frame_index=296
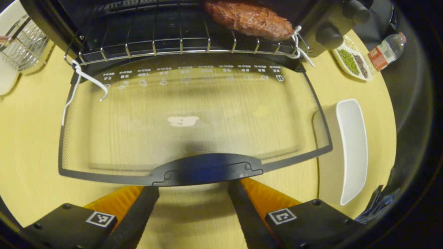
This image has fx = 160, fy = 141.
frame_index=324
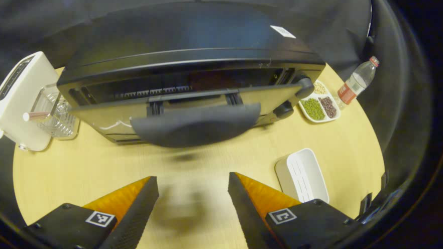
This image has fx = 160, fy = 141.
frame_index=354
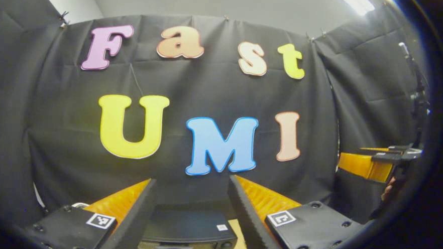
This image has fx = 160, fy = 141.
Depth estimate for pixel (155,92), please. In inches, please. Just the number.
19.6
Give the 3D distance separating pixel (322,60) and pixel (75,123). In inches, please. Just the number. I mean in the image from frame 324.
17.8
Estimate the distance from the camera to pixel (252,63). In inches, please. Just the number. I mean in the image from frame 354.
22.7
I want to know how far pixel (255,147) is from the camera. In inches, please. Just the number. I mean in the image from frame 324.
11.3
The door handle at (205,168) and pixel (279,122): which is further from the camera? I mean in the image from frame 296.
pixel (279,122)
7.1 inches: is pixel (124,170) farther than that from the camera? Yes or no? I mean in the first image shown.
no
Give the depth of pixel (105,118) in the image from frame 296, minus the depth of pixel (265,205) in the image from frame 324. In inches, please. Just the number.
1.6
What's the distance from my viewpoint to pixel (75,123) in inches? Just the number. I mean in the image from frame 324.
9.0
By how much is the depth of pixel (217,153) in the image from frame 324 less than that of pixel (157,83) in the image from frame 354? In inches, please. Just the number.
9.0
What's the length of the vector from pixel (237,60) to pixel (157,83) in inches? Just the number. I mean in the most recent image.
12.3
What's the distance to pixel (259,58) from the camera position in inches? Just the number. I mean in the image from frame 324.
5.6
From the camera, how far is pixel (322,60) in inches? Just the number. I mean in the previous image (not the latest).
6.7
